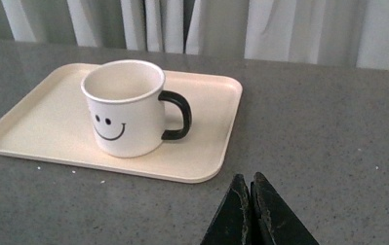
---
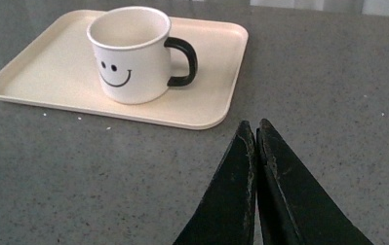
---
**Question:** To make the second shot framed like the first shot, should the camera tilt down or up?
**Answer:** up

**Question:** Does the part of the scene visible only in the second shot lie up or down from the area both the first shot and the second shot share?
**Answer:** down

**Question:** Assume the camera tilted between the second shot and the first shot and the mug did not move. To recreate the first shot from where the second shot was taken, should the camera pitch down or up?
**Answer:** up

